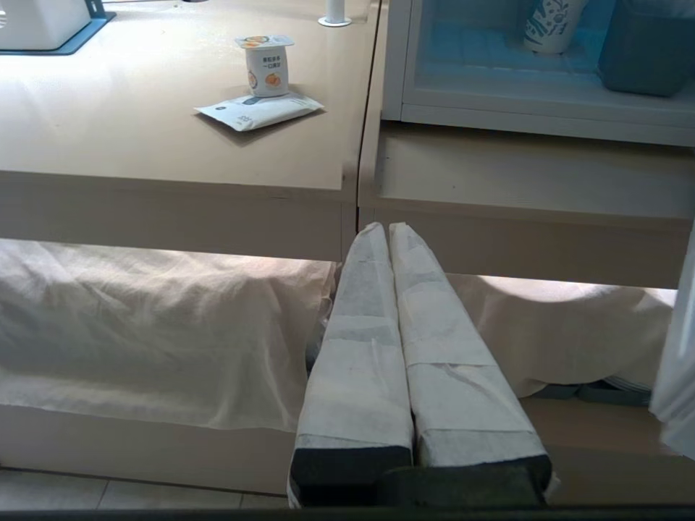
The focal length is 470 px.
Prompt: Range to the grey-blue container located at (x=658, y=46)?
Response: approx. 45.4 centimeters

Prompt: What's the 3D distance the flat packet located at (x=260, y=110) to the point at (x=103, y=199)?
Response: approx. 19.4 centimeters

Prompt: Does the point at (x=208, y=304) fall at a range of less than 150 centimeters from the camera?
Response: yes

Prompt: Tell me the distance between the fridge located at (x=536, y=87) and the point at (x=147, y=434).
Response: approx. 84.7 centimeters

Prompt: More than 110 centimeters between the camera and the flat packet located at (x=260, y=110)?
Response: no

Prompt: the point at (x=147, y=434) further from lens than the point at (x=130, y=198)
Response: yes

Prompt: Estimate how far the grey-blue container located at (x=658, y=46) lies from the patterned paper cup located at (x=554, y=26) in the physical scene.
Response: approx. 12.4 centimeters

